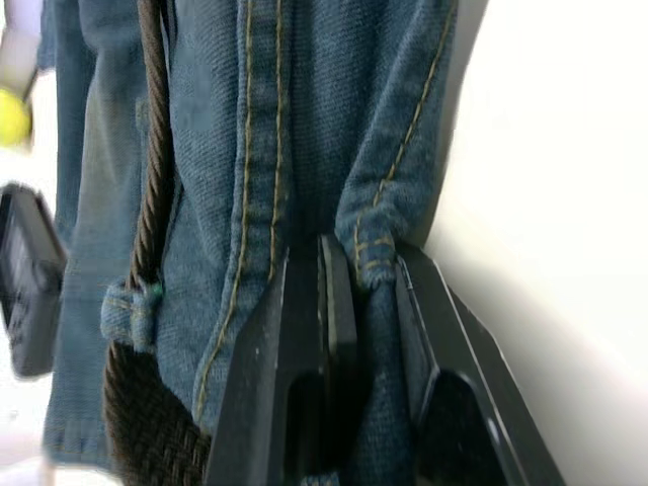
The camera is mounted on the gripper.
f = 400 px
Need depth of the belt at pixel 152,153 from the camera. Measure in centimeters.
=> 12.3 cm
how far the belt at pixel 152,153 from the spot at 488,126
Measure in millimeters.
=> 97 mm
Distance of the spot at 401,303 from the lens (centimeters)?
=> 6.8 cm
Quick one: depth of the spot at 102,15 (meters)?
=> 0.198 m
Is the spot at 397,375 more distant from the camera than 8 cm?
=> no
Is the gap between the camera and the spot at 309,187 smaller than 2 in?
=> no
